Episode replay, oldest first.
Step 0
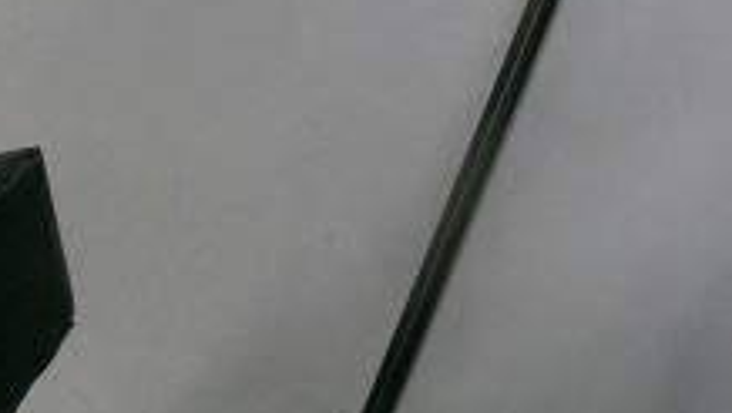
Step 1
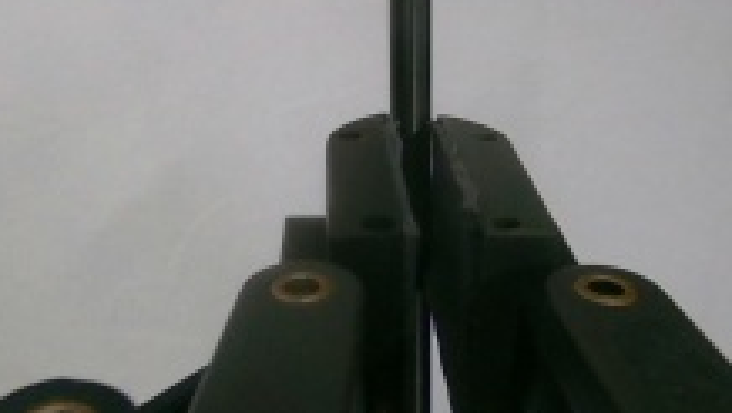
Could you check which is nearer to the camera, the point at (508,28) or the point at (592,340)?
Should be the point at (592,340).
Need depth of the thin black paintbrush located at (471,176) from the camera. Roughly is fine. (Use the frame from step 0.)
It's about 153 mm away.
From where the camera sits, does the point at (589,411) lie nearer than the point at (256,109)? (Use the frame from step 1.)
yes
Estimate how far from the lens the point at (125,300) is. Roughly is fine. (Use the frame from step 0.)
Approximately 158 mm.
